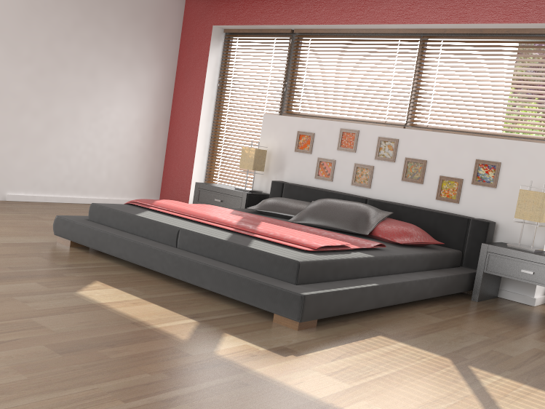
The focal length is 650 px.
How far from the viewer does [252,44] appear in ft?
23.3

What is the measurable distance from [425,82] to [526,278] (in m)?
2.07

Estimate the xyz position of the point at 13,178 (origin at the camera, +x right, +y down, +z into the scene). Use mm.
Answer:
(-2479, -246, 6181)

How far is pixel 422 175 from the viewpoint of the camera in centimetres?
539

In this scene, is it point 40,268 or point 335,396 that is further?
point 40,268

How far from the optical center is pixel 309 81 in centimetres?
659

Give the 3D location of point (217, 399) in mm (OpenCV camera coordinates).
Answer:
(-185, 658, 2165)

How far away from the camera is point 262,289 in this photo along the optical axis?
3.27 meters

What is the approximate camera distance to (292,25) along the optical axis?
6487 millimetres

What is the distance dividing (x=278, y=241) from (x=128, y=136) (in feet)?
12.5

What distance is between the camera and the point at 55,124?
6430 millimetres

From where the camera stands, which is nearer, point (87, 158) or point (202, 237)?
point (202, 237)

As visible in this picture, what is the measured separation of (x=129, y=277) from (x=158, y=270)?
17 cm

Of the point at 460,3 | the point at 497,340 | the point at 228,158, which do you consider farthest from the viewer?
the point at 228,158

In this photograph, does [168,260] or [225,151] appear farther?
[225,151]

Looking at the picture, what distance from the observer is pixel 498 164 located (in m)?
4.99

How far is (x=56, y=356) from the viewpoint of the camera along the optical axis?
7.66ft

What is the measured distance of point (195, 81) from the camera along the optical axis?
7292 mm

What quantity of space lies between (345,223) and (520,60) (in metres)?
1.95

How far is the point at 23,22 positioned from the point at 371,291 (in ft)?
14.2

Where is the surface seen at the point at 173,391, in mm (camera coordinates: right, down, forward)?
(-335, 635, 2169)

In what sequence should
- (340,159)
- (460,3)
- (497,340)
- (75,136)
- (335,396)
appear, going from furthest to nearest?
(75,136), (340,159), (460,3), (497,340), (335,396)

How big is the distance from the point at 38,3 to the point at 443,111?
12.6 ft
